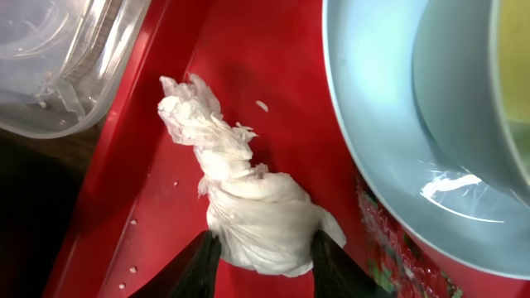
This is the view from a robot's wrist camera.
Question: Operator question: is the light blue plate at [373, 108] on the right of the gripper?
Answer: Yes.

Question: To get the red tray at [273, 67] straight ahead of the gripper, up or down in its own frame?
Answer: up

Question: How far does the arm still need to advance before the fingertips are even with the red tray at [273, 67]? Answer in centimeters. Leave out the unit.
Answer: 3.9

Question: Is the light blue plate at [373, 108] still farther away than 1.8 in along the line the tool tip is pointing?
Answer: No.

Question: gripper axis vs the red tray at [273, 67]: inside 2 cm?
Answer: No.

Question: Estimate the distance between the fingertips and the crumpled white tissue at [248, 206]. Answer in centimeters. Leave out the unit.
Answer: 1.6

